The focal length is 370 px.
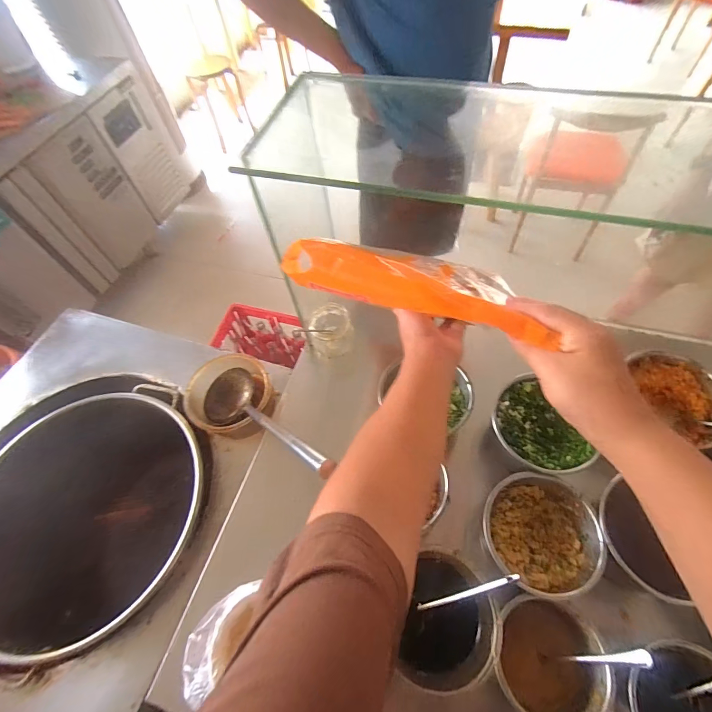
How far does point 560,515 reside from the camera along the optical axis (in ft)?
1.77

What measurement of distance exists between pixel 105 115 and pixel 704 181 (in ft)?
6.68

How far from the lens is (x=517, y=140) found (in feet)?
5.44

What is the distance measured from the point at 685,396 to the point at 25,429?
117.7 cm

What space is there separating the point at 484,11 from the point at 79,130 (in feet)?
5.10

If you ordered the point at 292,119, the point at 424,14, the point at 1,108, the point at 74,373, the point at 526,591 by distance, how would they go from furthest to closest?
the point at 1,108
the point at 74,373
the point at 424,14
the point at 292,119
the point at 526,591

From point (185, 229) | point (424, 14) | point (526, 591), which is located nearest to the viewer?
point (526, 591)

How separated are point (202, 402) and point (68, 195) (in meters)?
1.35

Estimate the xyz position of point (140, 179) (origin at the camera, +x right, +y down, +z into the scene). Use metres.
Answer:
(-1.004, -0.823, 1.760)

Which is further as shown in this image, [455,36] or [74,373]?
[74,373]

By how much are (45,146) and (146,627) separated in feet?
5.35

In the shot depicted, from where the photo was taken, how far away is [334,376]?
0.81m

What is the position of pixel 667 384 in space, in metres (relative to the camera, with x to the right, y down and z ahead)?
(0.497, 0.046, 0.574)

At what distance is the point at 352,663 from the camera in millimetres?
194

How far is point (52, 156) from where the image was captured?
1.40m

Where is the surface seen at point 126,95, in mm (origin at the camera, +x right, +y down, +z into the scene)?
(-956, -1086, 1577)

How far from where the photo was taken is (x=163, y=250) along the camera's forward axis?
1.95m

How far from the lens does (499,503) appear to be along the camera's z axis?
53.6cm

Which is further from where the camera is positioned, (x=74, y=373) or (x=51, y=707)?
(x=74, y=373)

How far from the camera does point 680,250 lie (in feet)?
3.06

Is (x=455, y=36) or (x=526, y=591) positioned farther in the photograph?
(x=455, y=36)

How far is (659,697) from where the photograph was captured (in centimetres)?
46.6

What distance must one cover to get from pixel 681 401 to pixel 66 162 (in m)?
2.00
